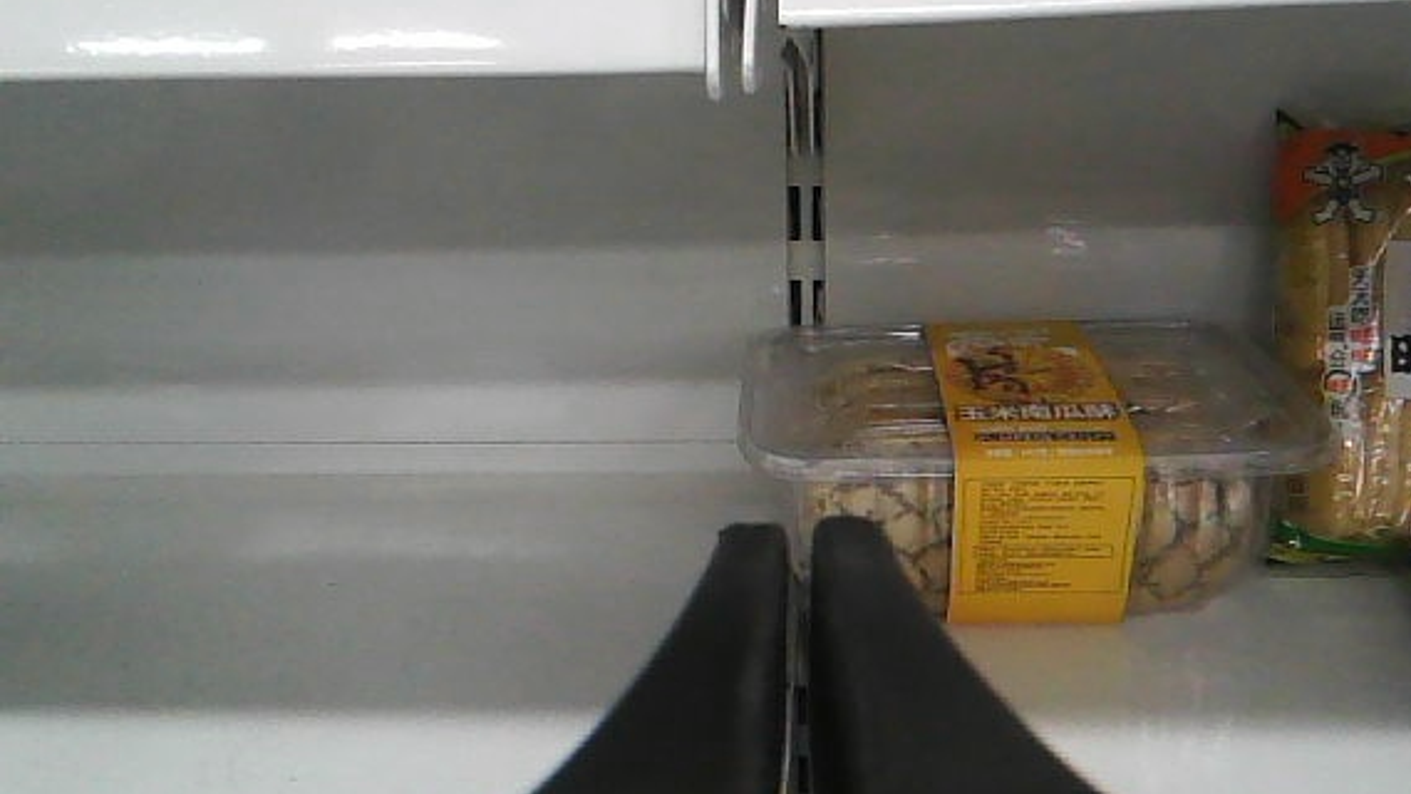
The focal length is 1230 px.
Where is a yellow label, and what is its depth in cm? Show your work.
Location: (1030, 470)
Opposite edges: (953, 478), (1143, 464)
Size in pixels = sqrt((1143 - 953)**2 + (478 - 464)**2) = 191 px
Actual size ~ 7.3 cm
Distance from the camera = focal length * actual size / size in pixels = 1230 * 7.3 / 191 = 47.0 cm
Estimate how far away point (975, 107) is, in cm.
59.3
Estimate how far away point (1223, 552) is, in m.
0.508
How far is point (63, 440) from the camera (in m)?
0.670
